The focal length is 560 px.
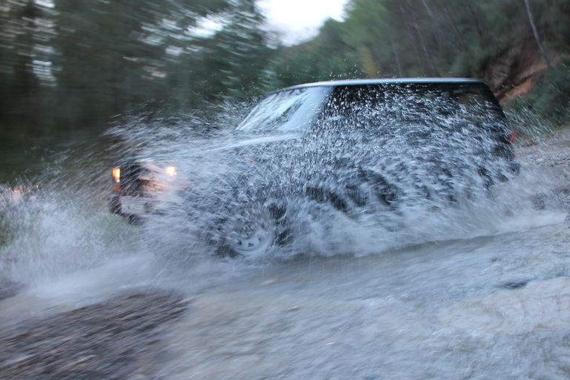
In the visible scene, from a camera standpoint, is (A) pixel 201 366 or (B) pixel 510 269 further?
(B) pixel 510 269

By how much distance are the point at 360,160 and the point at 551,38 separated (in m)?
25.9

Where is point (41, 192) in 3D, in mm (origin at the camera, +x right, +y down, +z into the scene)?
(-2850, 27, 6692)

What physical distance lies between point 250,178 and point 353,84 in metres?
1.38

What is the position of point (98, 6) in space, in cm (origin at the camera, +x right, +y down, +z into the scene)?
(-218, -215, 661)

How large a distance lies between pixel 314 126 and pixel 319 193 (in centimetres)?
55

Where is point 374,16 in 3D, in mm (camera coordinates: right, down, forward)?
(5898, -11413, 36363)

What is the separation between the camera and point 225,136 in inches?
208

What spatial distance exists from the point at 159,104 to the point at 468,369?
644cm

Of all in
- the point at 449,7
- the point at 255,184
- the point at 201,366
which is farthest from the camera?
the point at 449,7

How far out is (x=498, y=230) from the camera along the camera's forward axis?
505cm

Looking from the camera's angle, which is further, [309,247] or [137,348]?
[309,247]

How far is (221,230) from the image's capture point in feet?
14.4

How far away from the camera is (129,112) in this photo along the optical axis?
7227 mm

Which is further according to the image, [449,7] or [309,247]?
[449,7]

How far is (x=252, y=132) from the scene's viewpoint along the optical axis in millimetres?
5055

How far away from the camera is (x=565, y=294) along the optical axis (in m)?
2.89

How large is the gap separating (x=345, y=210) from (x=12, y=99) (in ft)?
12.7

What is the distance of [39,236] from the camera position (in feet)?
21.0

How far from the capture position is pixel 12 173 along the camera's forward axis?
626 cm

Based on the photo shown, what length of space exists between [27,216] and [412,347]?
5.59m

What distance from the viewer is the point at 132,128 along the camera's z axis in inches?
291

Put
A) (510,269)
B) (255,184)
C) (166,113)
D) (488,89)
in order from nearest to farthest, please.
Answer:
(510,269) → (255,184) → (488,89) → (166,113)
